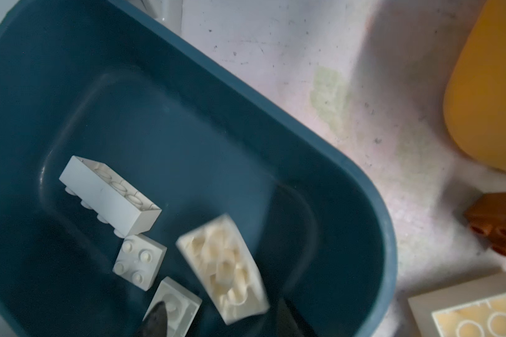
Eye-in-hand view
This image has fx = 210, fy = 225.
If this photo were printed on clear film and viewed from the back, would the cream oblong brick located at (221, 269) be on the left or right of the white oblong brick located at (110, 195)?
left

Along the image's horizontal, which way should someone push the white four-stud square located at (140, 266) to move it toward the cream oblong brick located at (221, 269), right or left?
right

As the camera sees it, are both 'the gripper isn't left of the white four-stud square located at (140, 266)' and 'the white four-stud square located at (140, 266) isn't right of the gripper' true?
yes

